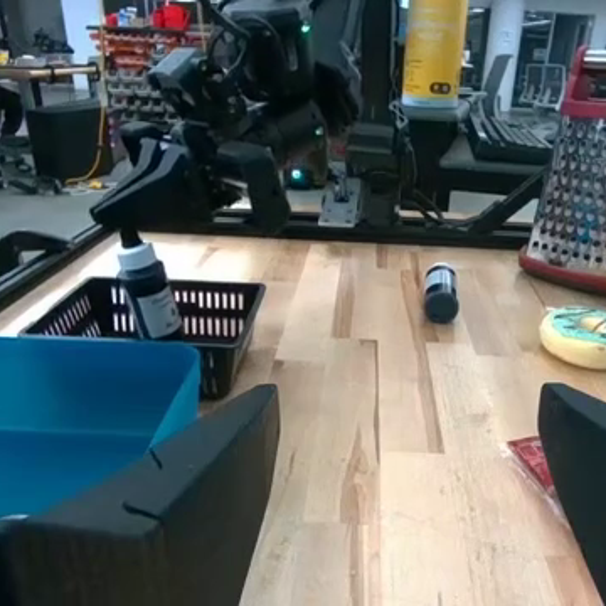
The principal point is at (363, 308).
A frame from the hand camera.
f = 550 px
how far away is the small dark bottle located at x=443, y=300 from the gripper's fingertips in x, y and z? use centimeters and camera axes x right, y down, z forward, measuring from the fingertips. (6.8, -2.7, 42.5)
